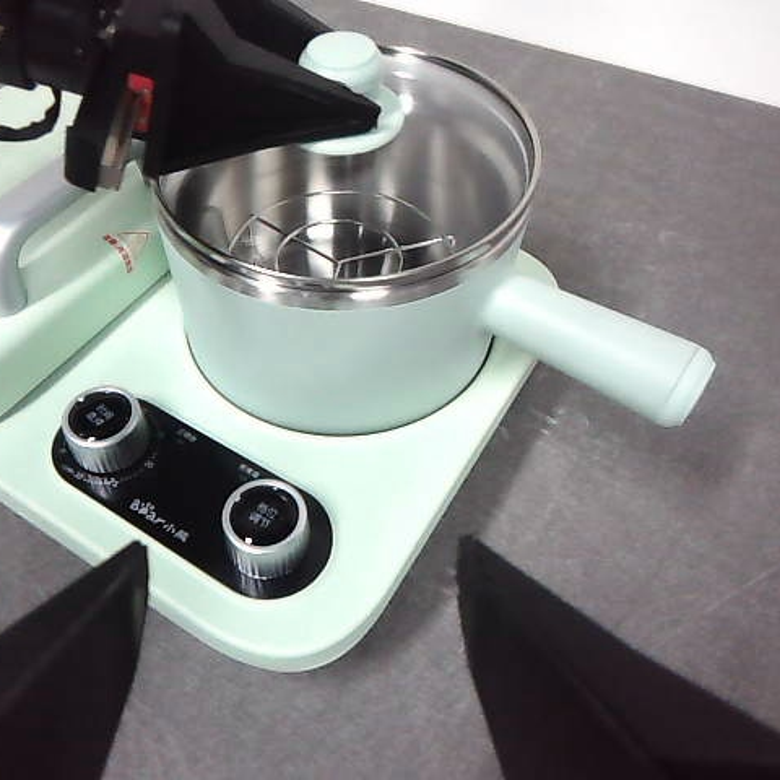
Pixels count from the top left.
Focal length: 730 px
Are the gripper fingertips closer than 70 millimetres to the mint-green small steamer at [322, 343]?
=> No
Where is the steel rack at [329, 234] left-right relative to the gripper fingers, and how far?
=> Right by 14 millimetres
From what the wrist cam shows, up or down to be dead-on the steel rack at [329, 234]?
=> Up
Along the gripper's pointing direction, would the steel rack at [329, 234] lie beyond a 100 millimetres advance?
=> Yes
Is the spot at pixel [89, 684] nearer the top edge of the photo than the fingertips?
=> No
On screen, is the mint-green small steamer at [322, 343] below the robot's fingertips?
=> No
